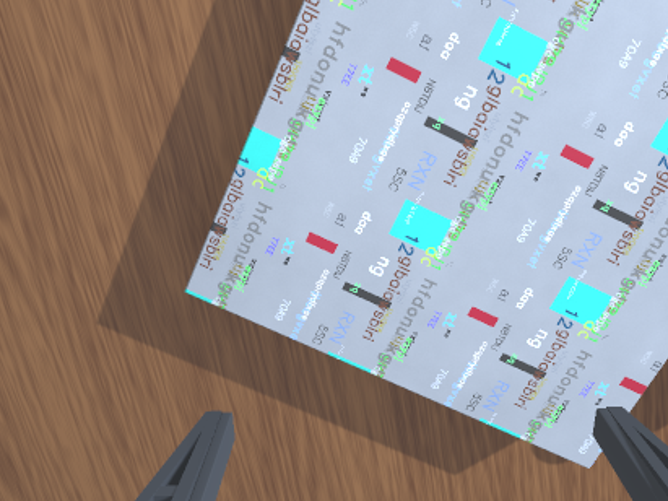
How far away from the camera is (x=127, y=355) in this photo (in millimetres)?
363

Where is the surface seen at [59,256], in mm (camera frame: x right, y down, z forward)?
(-164, 3, 345)

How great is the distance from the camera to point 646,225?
264 millimetres

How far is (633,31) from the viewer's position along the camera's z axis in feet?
0.784

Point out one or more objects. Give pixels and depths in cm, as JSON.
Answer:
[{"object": "box", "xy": [517, 140], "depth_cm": 25.7}]

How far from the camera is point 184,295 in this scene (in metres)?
0.347

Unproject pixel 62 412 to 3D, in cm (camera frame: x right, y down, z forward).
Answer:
(-17.7, 10.6, 37.9)

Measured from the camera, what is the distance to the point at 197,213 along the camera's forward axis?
0.331 m

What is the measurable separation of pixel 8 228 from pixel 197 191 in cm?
11.7

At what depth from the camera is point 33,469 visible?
1.294 feet

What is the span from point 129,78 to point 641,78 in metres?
0.258

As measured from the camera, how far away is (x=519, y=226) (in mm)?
269

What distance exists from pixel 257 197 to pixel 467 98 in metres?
0.109

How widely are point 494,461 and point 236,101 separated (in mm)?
278

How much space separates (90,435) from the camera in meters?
0.383
